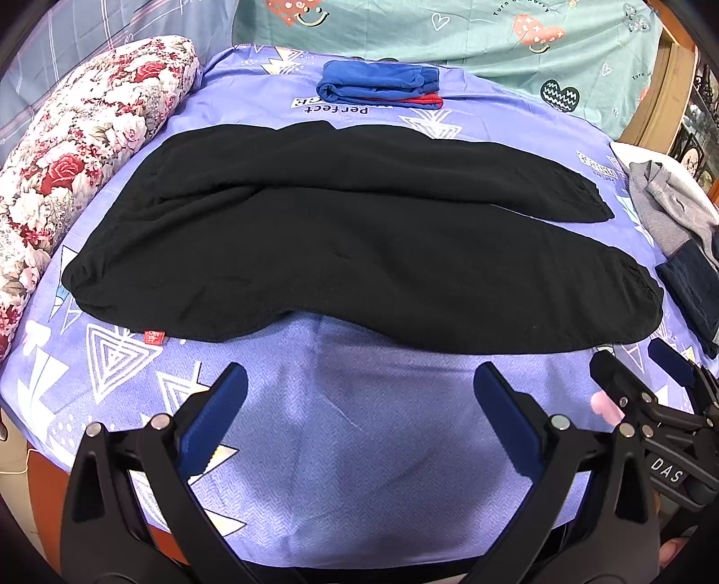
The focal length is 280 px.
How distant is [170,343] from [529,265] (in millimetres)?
329

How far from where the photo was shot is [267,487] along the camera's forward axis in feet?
0.388

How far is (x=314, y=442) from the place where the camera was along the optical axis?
0.455ft

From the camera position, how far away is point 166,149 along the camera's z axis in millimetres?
291

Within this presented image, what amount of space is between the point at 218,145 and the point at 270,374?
30.0 cm

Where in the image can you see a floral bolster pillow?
[77,157]

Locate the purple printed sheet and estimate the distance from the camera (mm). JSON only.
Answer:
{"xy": [360, 431], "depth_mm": 145}

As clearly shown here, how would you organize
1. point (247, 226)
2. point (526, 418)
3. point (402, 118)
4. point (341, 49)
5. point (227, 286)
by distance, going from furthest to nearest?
point (341, 49)
point (402, 118)
point (247, 226)
point (227, 286)
point (526, 418)

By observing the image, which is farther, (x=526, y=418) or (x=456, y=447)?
(x=456, y=447)

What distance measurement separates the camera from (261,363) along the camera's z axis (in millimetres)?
170

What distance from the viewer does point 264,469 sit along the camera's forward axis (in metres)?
0.125

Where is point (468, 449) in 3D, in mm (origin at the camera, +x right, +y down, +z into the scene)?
(67, 99, 137)

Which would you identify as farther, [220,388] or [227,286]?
[227,286]

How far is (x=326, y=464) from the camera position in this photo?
5.13 inches

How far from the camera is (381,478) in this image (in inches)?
4.96

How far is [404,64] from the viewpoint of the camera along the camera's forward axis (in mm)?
418

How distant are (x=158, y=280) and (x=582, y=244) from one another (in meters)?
0.481

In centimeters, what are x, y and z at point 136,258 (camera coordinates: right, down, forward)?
(-21.3, -2.6, 20.1)

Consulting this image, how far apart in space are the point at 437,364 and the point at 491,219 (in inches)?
7.20
